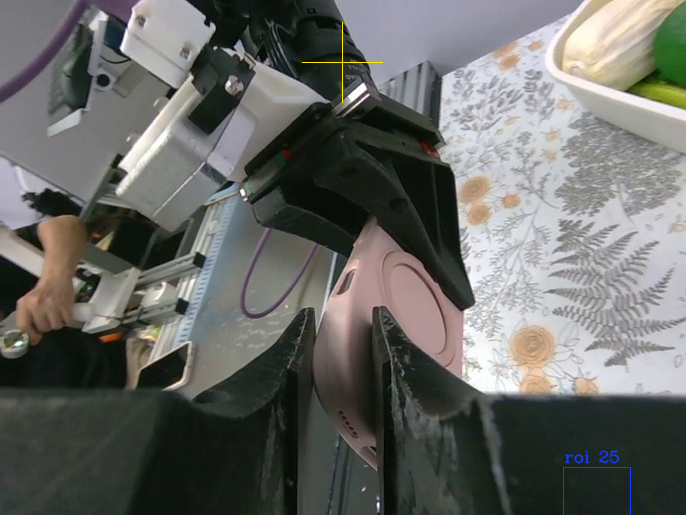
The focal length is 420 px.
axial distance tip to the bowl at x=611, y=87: 30cm.
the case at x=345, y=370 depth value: 13cm.
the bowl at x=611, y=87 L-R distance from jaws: 26cm to the right.
